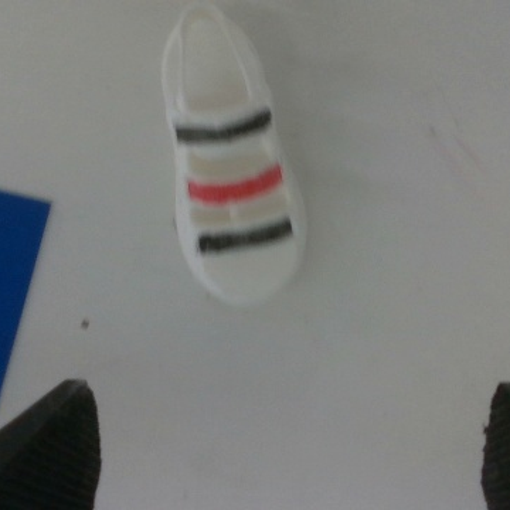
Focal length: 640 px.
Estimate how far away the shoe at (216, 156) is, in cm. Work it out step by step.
Actual size ~ 4.9 cm
Opposite edges: (176, 168), (277, 138)
Size in the image = sqrt((277 - 176)**2 + (168 - 138)**2) = 105 px
Depth = focal length * actual size / size in the image = 640 * 4.9 / 105 = 29.9 cm
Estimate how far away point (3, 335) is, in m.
0.30
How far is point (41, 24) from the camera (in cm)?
31.4
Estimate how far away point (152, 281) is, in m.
0.31
